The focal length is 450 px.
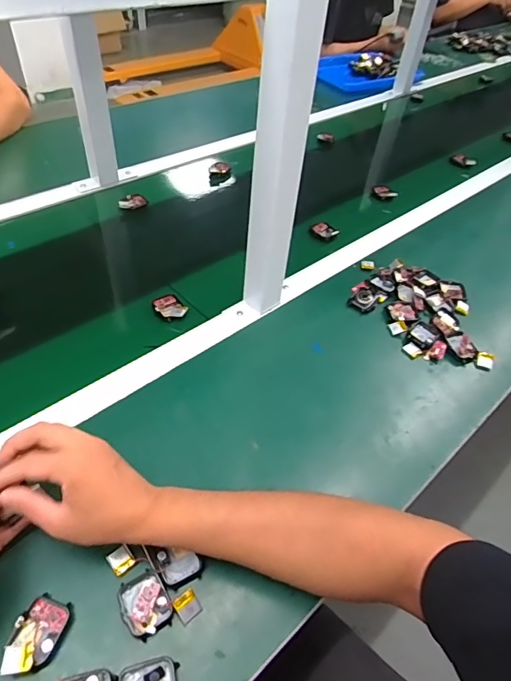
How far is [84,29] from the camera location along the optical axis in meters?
0.658

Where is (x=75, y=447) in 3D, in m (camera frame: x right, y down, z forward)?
(-0.149, 0.088, 0.373)

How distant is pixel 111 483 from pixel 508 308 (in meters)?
0.608

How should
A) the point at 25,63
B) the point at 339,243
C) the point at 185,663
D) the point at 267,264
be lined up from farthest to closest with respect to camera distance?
the point at 25,63 > the point at 339,243 > the point at 267,264 > the point at 185,663

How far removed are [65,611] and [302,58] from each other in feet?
1.704

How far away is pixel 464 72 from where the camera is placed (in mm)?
1336

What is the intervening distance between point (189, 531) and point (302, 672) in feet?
1.068

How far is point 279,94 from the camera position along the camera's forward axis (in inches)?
17.06

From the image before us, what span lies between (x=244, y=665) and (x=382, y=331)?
42.5cm

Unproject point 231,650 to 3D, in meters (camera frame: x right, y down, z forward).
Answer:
(-0.020, 0.253, 0.367)

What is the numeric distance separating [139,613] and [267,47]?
0.510 m

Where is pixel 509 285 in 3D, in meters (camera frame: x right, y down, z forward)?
(0.396, -0.086, 0.702)

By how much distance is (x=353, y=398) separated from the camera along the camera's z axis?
0.548 meters

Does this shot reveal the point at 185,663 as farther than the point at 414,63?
No

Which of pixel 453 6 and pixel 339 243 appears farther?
pixel 453 6

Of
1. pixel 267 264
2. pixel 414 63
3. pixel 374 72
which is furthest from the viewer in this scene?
pixel 374 72

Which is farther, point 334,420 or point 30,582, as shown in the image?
point 334,420

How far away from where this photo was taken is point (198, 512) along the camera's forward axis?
38.0cm

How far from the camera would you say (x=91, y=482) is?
36.2 cm

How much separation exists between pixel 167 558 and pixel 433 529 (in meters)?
0.232

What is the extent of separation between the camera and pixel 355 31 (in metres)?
1.499

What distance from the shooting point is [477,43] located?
4.977ft

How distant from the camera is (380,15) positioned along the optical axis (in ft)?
5.038
